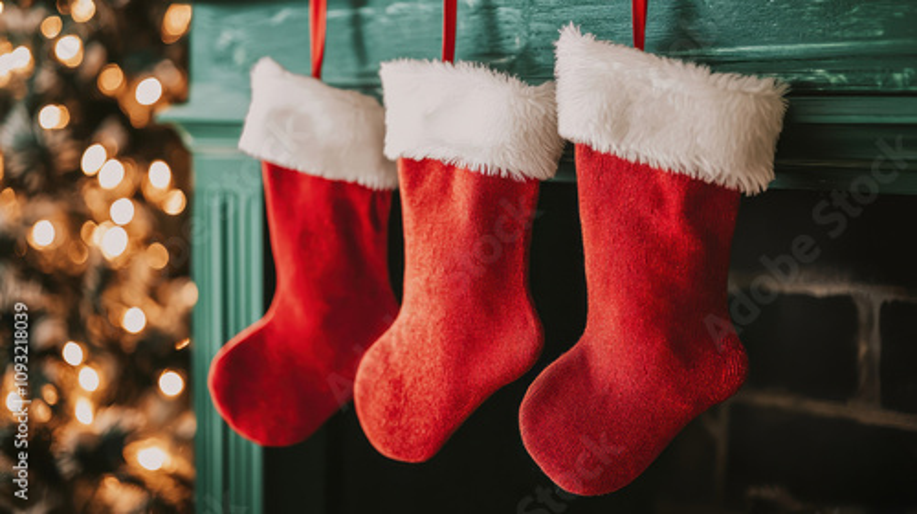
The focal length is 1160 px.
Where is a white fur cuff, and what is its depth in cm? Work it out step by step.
Location: (668, 112)
Edge pixels: (556, 74), (774, 145)
Size in pixels = sqrt((774 - 556)^2 + (145 - 74)^2) = 229 px
Actual size: about 21.7 cm
Depth = focal length * actual size / size in pixels = 1160 * 21.7 / 229 = 109.9 cm
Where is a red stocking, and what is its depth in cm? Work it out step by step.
Location: (650, 256)
Edge pixels: (609, 491), (679, 65)
Size in pixels = sqrt((679 - 609)^2 + (491 - 65)^2) = 432 px
Actual size: about 42.5 cm
Depth = focal length * actual size / size in pixels = 1160 * 42.5 / 432 = 114.1 cm
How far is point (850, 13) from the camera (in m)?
1.099
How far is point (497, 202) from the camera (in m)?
1.216
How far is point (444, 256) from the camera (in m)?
1.254
